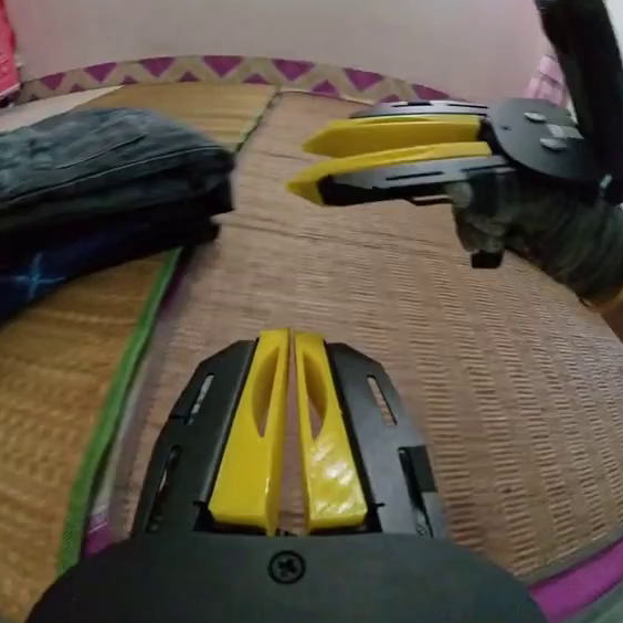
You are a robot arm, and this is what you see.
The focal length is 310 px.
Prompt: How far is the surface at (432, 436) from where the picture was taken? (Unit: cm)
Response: About 25.0 centimeters.

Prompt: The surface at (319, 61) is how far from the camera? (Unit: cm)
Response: About 143.1 centimeters.

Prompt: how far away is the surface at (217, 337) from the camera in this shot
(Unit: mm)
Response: About 275 millimeters.

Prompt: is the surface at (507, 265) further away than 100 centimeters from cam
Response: No.

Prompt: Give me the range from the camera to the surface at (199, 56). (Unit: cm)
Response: About 134.2 centimeters.

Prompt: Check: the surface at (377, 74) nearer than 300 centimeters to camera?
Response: Yes.

